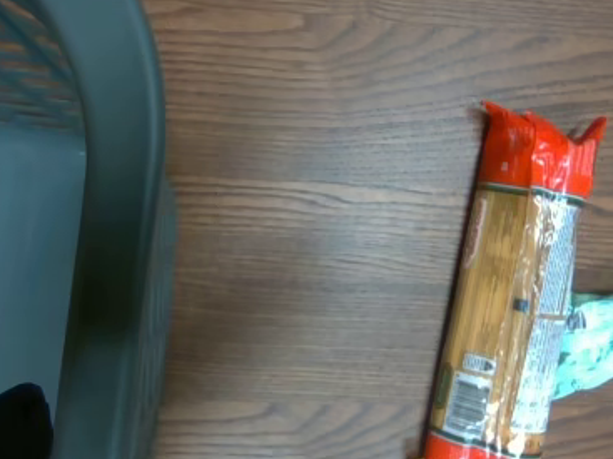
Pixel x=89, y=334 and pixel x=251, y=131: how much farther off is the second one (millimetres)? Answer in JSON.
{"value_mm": 278}
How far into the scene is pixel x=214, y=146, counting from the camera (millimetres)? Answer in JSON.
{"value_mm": 397}
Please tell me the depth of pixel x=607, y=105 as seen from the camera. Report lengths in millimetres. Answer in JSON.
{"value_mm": 407}
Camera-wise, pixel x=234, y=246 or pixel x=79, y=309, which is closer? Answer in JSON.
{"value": "pixel x=79, y=309"}
